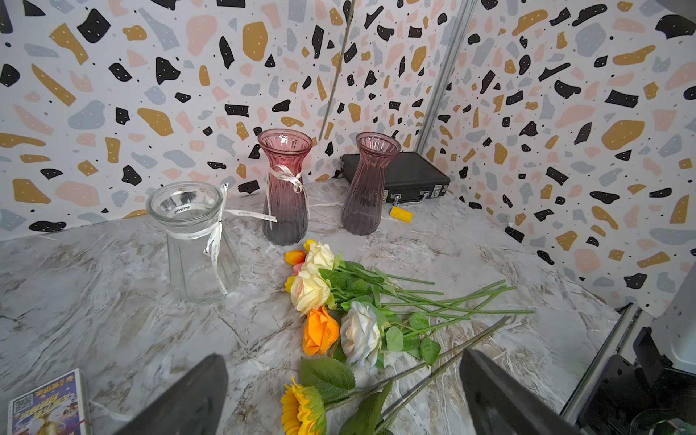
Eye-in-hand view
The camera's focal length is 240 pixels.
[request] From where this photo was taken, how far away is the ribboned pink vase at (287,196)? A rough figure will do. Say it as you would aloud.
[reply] nineteen inches
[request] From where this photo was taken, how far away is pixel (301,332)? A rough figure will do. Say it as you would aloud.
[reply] sixteen inches
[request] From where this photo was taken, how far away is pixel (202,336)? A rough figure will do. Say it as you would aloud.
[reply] fifteen inches
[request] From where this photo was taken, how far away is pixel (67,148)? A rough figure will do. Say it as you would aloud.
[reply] seventeen inches
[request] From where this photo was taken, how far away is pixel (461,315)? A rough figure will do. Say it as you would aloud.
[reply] nineteen inches
